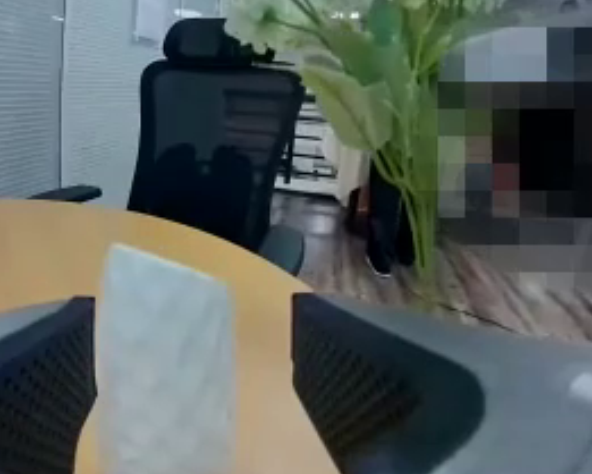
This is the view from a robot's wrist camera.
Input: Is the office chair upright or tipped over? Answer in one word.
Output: Upright
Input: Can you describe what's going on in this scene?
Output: The view looks across a light wooden table in what seems to be an office, with a pale block-like object held between two dark gripper fingers. Beyond the table are a black mesh office chair, a leafy plant with pale flowers, and the legs of someone standing on a wood-look floor. Part of the right side is pixelated.
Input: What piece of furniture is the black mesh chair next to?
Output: A round-edged wooden table
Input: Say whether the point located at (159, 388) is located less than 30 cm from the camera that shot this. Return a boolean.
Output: true
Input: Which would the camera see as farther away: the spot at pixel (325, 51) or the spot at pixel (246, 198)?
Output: the spot at pixel (246, 198)
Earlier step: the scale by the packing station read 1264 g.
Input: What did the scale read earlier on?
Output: 1264 g
